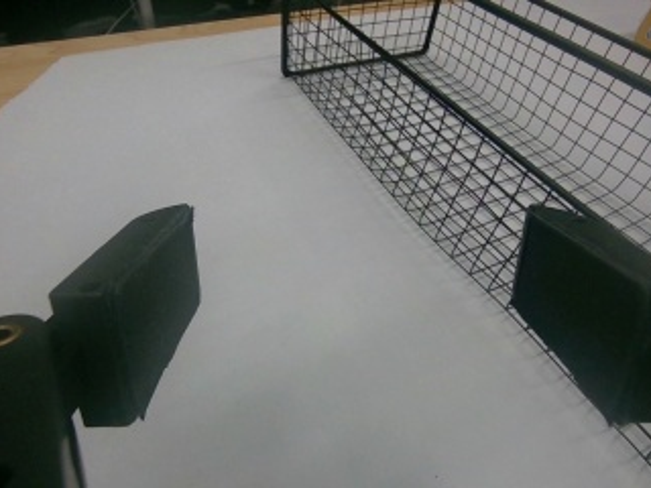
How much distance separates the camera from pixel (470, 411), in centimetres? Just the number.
18.3
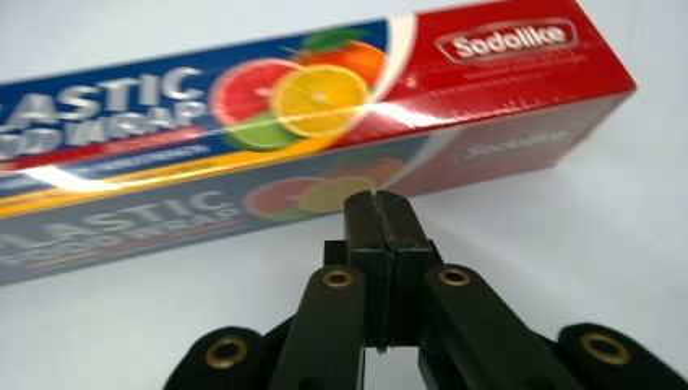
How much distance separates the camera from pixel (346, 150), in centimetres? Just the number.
11.6
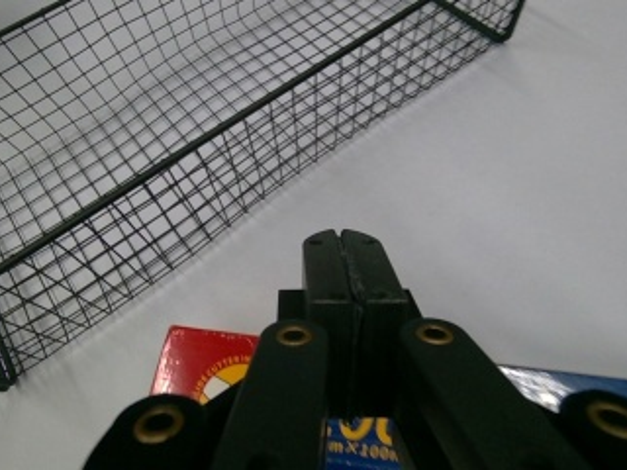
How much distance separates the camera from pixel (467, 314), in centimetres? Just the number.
21.8
